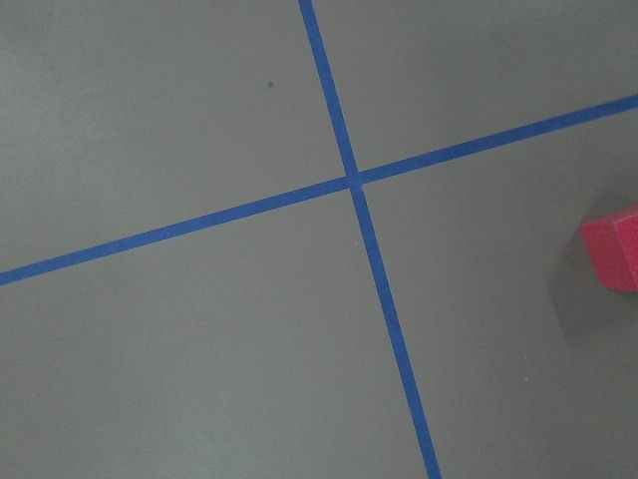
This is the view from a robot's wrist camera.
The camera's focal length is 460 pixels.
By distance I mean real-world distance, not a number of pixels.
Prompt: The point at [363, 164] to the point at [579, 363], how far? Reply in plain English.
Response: Around 23 cm, point to point.

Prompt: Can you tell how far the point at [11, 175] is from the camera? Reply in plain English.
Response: Approximately 39 cm.

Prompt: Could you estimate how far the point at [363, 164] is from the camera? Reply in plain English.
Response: 37 cm.

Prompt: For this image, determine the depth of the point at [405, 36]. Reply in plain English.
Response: The depth is 36 cm.

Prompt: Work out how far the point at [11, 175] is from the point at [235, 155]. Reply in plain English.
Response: Around 19 cm.

